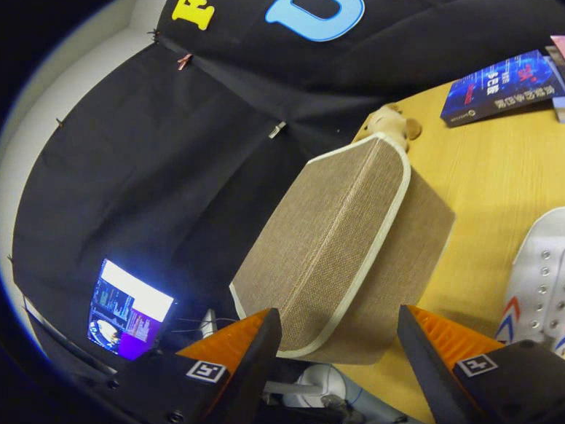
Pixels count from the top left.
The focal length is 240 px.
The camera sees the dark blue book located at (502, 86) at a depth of 8.4 inches.
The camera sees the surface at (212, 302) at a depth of 37.3 inches.
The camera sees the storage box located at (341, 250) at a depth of 7.5 inches.
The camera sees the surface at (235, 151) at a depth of 40.4 inches.
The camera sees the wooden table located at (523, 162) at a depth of 7.4 inches.
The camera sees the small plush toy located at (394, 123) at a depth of 18.6 inches.
